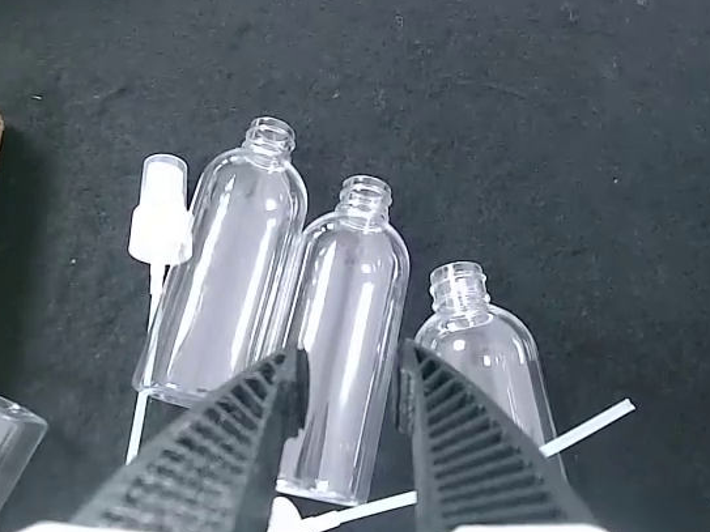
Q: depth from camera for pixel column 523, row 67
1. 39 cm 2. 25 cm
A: 2
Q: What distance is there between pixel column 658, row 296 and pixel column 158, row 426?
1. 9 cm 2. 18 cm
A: 2
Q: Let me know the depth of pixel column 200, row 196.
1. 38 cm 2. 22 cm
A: 2
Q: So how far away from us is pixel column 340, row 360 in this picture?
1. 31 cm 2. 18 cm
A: 2
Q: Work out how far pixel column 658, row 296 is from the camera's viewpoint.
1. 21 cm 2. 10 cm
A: 1
